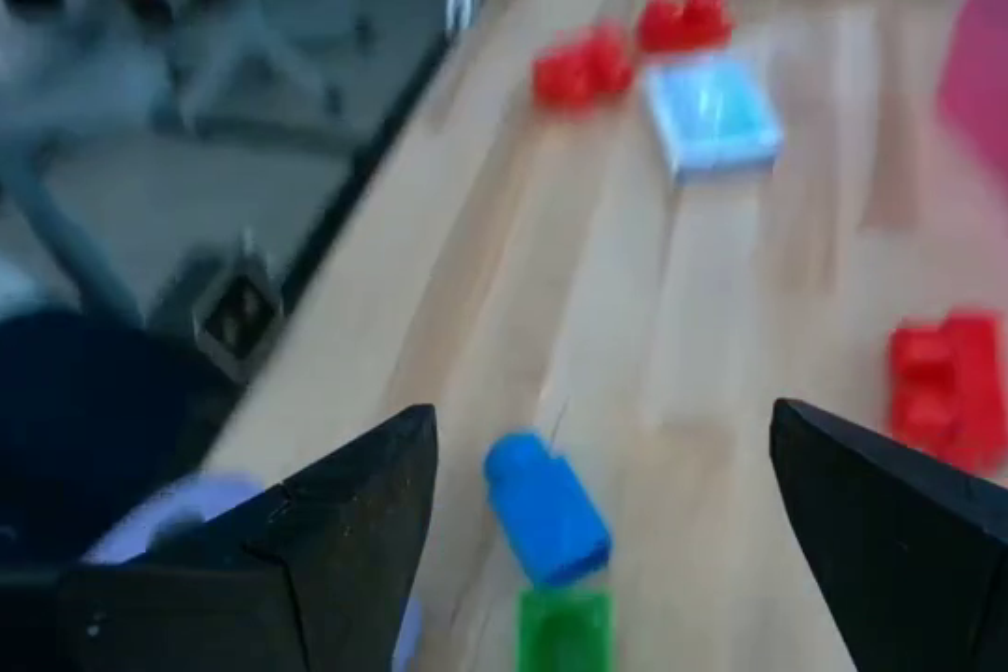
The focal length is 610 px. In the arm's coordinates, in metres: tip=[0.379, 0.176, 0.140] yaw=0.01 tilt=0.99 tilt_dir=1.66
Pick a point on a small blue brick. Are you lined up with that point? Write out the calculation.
Small blue brick: at (547, 508)
Where the gripper would land, going straight down: (635, 614)
Gap right in the image ≈ -0.029 m
Gap up in the image ≈ 0.030 m
Image right, in the arm's axes = (cos(yaw), sin(yaw)) = (cos(0.01), sin(0.01)) = (1.000, 0.010)
Image up, in the arm's axes = (-sin(yaw), cos(yaw)) = (-0.010, 1.000)
Move = gap right × image right + gap up × image up = -0.029 × (1.000, 0.010) + 0.030 × (-0.010, 1.000) = (-0.029, 0.030) m
Goal = tip + move = (0.379, 0.176) + (-0.029, 0.030) = (0.350, 0.206) m
Length of the move = √((-0.029)² + 0.030²) = 0.042 m
Lined up (within 0.02 m)? 0.042 ≥ 0.02, so no
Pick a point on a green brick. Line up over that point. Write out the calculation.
Green brick: at (564, 626)
Where the gripper would land, going straight down: (635, 614)
Gap right in the image ≈ -0.023 m
Gap up in the image ≈ -0.010 m
Image right, in the arm's axes = (cos(yaw), sin(yaw)) = (cos(0.01), sin(0.01)) = (1.000, 0.010)
Image up, in the arm's axes = (-sin(yaw), cos(yaw)) = (-0.010, 1.000)
Move = gap right × image right + gap up × image up = -0.023 × (1.000, 0.010) + (-0.010) × (-0.010, 1.000) = (-0.023, -0.010) m
Goal = tip + move = (0.379, 0.176) + (-0.023, -0.010) = (0.356, 0.166) m
Length of the move = √((-0.023)² + (-0.010)²) = 0.025 m
Already lined up (within 0.02 m)? 0.025 ≥ 0.02, so no
